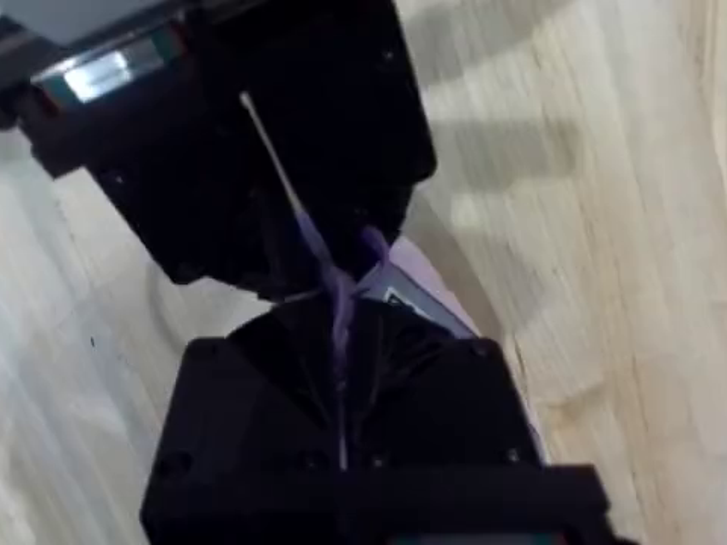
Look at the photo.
Q: distance camera the surface at x=138, y=171
Answer in a sentence.
A: The image puts the surface at x=138, y=171 at a depth of 0.142 m.
Q: Using depth, how far is the surface at x=444, y=97 from the surface at x=18, y=479? Answer in a sentence.
A: From the surface at x=444, y=97 to the surface at x=18, y=479 it is 0.359 m.
Q: What distance separates the surface at x=568, y=208 from the camera? Answer in a sentence.
A: Along the camera's viewing axis, the surface at x=568, y=208 is 0.324 m out.
